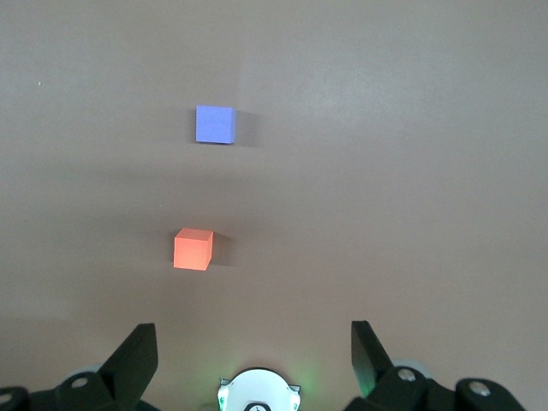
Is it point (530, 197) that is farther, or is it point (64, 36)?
point (530, 197)

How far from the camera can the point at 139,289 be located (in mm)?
709

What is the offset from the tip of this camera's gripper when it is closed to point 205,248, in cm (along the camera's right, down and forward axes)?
(-12.2, 1.8, 45.4)

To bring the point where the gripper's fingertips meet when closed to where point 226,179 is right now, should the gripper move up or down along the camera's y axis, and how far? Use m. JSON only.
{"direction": "up", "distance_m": 0.113}

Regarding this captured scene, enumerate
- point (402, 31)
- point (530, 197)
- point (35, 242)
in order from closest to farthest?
point (402, 31), point (530, 197), point (35, 242)

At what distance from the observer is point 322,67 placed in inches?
23.28

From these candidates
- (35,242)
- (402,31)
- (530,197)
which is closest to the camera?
(402,31)

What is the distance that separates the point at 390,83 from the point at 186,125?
0.382 metres

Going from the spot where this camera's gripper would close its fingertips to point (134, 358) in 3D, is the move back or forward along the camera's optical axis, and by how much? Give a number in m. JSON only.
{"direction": "back", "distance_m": 0.039}

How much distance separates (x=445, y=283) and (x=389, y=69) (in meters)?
0.444

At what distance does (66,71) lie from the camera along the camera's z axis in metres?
0.605

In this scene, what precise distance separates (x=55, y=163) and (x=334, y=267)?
595mm

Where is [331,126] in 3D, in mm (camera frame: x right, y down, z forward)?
(103, -150, 616)

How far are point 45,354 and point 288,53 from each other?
2.756 ft

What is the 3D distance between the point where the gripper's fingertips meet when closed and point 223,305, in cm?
57.8

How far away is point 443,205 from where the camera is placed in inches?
25.45

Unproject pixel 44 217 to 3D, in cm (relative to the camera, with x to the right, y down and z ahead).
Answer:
(-47.7, 2.1, 67.4)

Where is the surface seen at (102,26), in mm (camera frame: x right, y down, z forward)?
(-310, -321, 585)

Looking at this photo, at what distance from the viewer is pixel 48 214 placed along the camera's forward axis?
67.2 cm

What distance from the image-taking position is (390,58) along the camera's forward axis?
1.917 ft

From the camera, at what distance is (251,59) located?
591 mm

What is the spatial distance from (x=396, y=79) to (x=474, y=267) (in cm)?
41.1

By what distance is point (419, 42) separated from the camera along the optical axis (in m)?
0.577

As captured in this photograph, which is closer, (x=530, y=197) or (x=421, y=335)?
(x=530, y=197)

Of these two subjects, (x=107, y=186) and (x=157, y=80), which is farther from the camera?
(x=107, y=186)

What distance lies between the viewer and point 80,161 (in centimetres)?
64.4

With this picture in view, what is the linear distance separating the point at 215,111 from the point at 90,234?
14.79 inches
